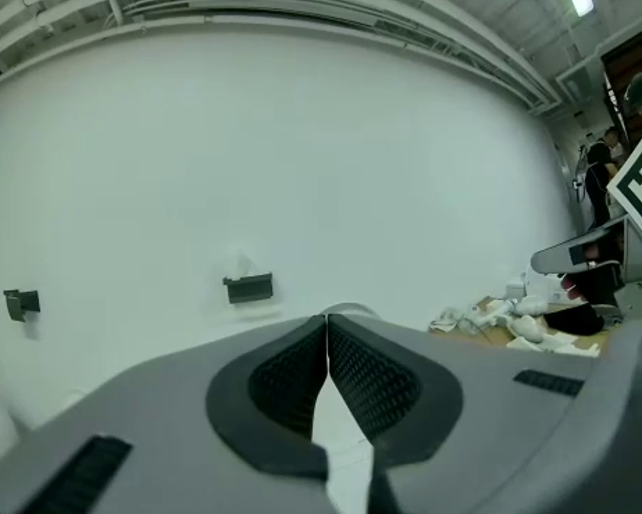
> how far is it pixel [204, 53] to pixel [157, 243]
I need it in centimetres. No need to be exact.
97
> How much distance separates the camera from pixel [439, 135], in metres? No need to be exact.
1.08
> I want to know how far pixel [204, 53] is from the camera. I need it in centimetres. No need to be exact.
67
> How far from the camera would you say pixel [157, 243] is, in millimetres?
673
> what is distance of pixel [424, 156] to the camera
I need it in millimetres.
1030
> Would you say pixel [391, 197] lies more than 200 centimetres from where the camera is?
No.
